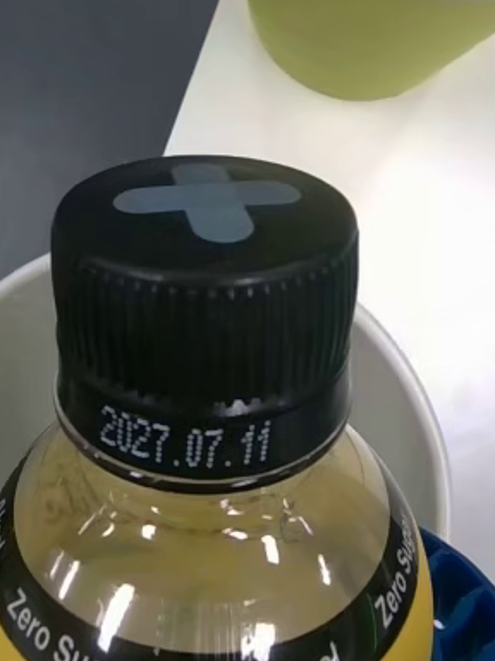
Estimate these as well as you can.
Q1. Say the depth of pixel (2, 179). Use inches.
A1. 18.8 in

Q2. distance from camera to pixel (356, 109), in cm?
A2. 47.0 cm

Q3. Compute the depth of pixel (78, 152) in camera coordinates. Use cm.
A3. 47.4 cm

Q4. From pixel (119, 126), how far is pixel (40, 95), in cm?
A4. 6.3 cm

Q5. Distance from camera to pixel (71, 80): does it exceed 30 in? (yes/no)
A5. no

